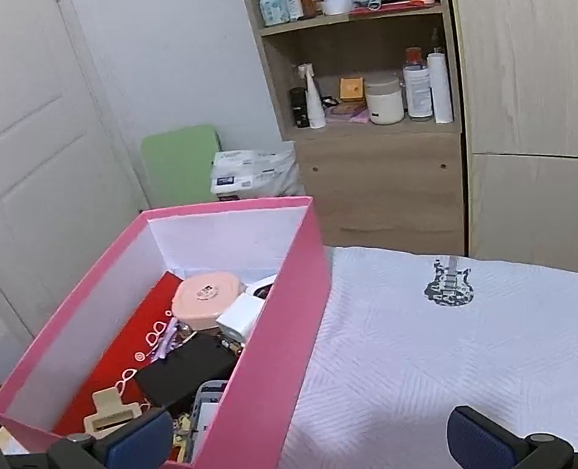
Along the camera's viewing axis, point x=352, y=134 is 1.155 m out.
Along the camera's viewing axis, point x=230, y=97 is 1.570 m out.
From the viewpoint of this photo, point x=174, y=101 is 1.649 m away.
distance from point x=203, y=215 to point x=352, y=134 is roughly 0.766 m
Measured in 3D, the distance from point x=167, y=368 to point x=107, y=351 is 0.072 m.
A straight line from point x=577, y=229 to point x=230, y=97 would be 1.207 m long.
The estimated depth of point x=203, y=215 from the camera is 0.475 m.
